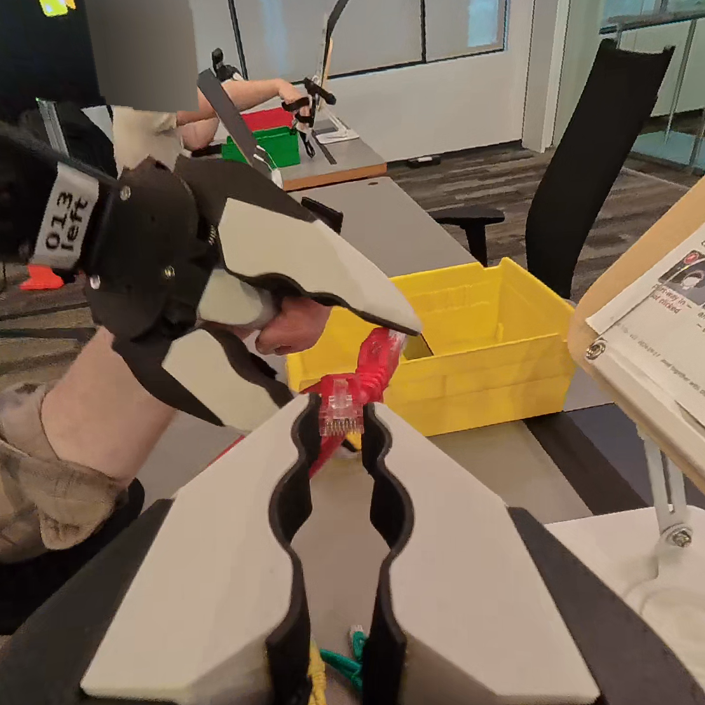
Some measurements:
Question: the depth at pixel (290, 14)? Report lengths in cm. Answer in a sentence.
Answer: The estimated depth of pixel (290, 14) from the camera is 476.4 centimetres.

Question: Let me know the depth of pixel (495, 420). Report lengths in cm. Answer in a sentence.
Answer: Pixel (495, 420) appears at a camera distance of 54.1 centimetres.

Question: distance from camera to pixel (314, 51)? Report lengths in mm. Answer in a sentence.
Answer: Pixel (314, 51) is at a depth of 4902 millimetres.

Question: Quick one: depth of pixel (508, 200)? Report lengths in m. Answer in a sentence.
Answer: Pixel (508, 200) appears at a camera distance of 3.961 metres.

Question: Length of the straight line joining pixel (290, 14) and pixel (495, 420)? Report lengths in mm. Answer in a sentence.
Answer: The distance separating pixel (290, 14) and pixel (495, 420) is roughly 5040 millimetres.

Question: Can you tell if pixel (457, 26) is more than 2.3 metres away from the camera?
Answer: yes

